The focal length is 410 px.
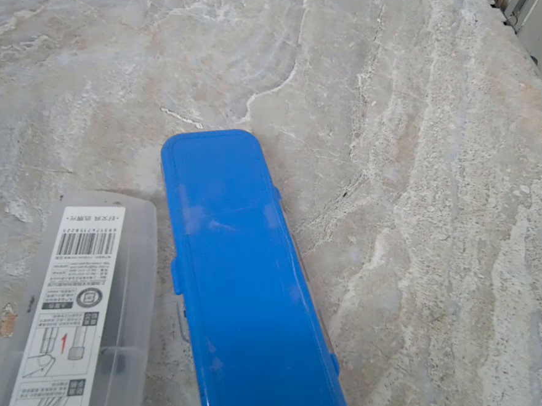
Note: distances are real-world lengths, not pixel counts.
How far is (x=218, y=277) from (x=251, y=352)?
1.34 inches

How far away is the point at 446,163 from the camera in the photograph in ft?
0.830

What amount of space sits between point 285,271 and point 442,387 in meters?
0.083

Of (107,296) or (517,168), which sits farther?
(517,168)

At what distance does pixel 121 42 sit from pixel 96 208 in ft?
0.463

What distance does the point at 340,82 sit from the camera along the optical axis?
0.944ft

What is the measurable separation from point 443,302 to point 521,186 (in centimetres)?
10.9

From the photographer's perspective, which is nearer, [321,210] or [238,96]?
[321,210]

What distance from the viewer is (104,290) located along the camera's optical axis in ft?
0.564

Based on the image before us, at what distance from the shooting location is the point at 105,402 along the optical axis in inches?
5.92

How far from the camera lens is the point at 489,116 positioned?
288 millimetres

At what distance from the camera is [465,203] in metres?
0.236

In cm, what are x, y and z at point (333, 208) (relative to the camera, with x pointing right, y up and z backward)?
(3.5, -0.3, -22.5)

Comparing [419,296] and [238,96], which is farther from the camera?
[238,96]

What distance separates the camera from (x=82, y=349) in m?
0.158

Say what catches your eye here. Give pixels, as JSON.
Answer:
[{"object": "clear labelled case", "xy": [76, 328]}]

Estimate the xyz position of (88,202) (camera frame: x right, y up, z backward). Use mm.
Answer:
(-80, 0, -195)

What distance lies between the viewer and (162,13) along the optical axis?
1.032ft
